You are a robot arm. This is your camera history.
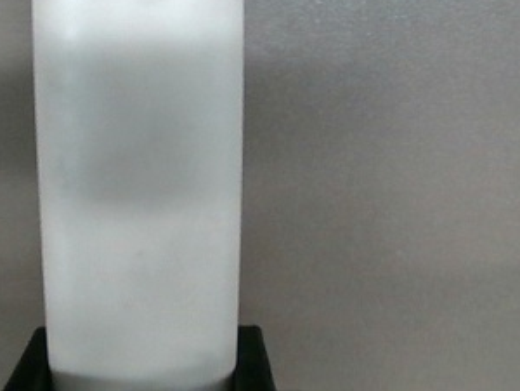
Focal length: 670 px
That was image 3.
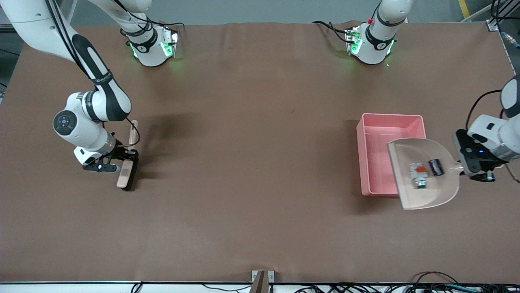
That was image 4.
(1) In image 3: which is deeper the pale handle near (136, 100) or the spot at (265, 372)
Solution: The spot at (265, 372)
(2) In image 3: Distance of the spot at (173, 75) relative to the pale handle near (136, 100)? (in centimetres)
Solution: 0.7 cm
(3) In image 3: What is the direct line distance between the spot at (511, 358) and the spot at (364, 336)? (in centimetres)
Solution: 3.8 cm
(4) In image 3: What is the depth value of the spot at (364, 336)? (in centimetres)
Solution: 18.1 cm
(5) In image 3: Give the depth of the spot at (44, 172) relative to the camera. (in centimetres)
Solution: 11.3 cm
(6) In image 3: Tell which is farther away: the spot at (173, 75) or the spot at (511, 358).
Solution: The spot at (511, 358)
